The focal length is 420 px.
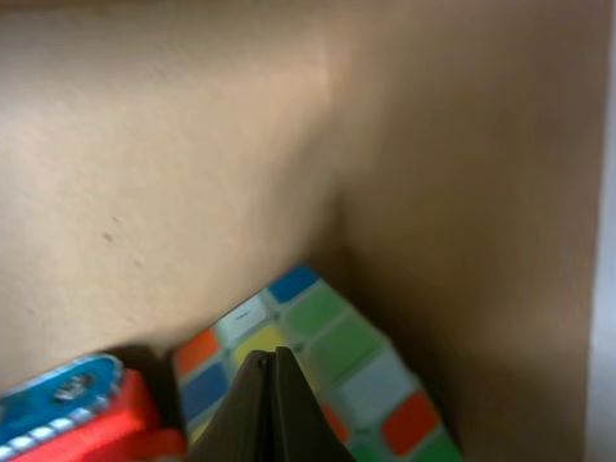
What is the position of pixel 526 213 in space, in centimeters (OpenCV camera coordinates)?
(4.3, -0.3, 8.7)

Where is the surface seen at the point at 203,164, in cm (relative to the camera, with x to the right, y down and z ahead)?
(-3.4, -2.1, 13.1)

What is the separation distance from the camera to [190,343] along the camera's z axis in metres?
0.141

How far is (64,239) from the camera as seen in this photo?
0.118 m

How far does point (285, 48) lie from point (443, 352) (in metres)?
0.105

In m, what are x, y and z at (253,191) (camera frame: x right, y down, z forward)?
(-0.019, -0.013, 0.140)

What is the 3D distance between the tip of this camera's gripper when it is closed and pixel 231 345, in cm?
4.4

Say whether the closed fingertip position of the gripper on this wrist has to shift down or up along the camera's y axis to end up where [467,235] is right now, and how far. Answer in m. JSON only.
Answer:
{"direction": "up", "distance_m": 0.033}

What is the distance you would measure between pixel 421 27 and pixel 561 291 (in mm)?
65

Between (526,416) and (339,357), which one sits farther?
(339,357)

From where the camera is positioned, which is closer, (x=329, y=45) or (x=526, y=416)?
(x=526, y=416)

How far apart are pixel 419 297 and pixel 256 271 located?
0.180 ft

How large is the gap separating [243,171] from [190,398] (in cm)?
7.4

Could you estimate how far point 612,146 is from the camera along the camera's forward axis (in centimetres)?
7.0

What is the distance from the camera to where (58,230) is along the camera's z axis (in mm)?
117

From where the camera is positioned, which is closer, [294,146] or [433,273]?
[433,273]

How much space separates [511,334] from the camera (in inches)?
3.87

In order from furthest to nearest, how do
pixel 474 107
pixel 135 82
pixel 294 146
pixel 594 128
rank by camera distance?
pixel 294 146
pixel 135 82
pixel 474 107
pixel 594 128

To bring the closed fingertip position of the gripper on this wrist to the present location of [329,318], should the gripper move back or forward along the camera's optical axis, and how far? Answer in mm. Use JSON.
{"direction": "forward", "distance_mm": 39}

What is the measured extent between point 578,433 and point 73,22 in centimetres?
15.5

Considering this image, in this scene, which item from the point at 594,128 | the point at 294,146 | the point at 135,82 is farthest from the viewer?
the point at 294,146

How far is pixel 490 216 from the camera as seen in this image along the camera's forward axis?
95 millimetres

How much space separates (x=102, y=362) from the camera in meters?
0.125

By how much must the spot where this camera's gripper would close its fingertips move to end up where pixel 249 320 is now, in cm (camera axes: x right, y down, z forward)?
(-1.0, -0.4, 4.7)

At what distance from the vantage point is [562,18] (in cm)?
7.1

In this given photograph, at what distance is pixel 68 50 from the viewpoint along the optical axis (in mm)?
108
